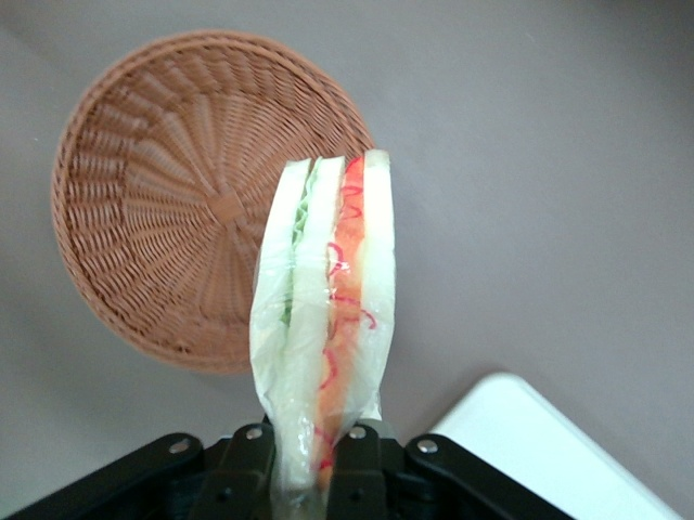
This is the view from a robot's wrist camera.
The distance from the camera to the point at <572, 501> comes out to 43 centimeters.
How much farther the sandwich seen at <325, 325> is than the point at <219, 497> from the camera: 4 centimeters.
The estimated depth of the point at <403, 424> from the camera is 43 centimeters.
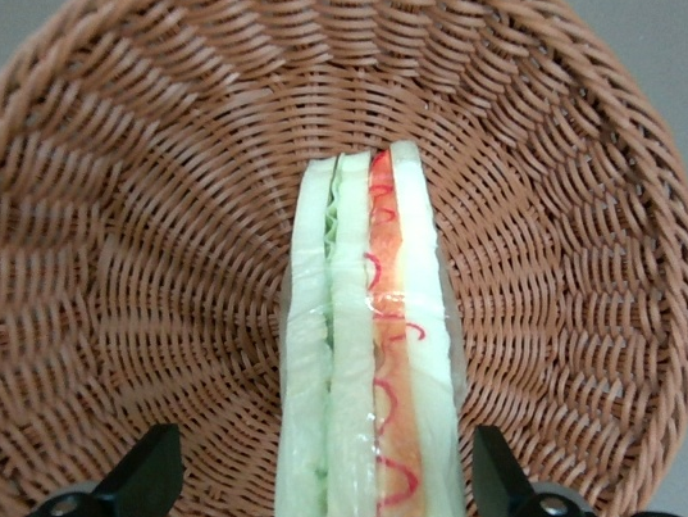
The distance from the camera to the point at <660, 123> comes out to 18 centimeters.
How much farther the point at <98, 214> is than the sandwich seen at <367, 372> from the camera: 9 centimeters.
The estimated depth of the point at <686, 495> from the camera is 25 centimeters.
